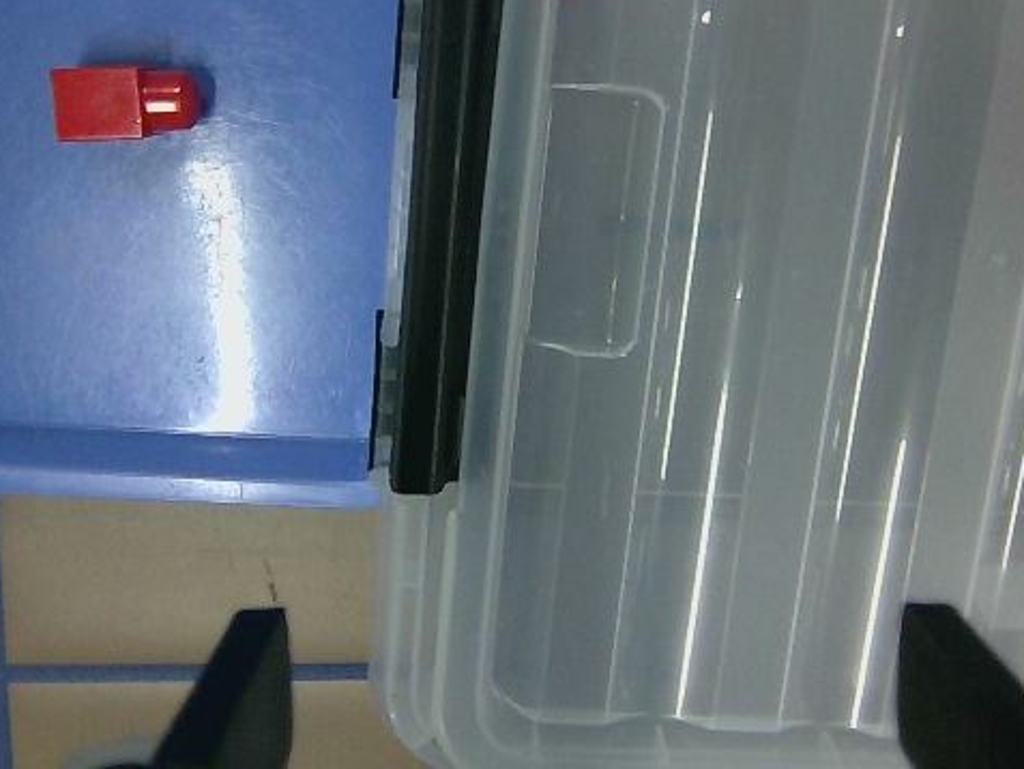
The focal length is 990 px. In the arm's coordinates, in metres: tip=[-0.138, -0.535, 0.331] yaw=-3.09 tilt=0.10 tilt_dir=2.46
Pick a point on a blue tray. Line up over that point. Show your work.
Blue tray: pixel (114, 318)
Spot straight below the gripper: (523, 350)
Error right in the image: about -0.182 m
Error up in the image: about -0.024 m (measured parallel to the ground, though from here the point appears above the landing spot)
Image right, in the arm's axes = (cos(yaw), sin(yaw)) = (cos(-3.09), sin(-3.09)) = (-0.999, -0.052)
Image up, in the arm's axes = (-sin(yaw), cos(yaw)) = (0.052, -0.999)
Move = error right * image right + error up * image up = -0.182 * (-0.999, -0.052) + (-0.024) * (0.052, -0.999) = (0.181, 0.033) m
New position = tip + move = (-0.138, -0.535) + (0.181, 0.033) = (0.043, -0.502) m
Length of the move = sqrt(0.181^2 + 0.033^2) = 0.184 m
Lined up before the move (within 0.02 m)? 0.184 >= 0.02, so no
